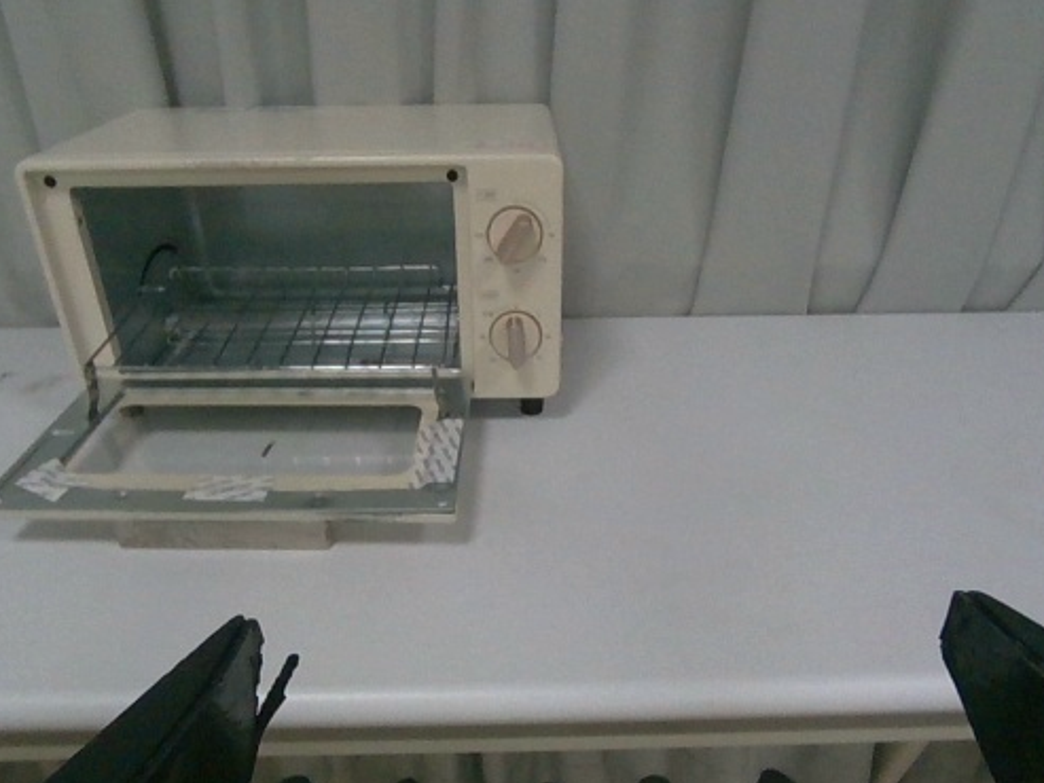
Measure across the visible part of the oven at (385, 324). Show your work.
Physical span ≈ 35.4 cm
Edges: (62, 324), (560, 324)
Span in the image = 560 - 62 = 498 px
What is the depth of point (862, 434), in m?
0.65
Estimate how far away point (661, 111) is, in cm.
69.7
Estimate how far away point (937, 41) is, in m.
0.68
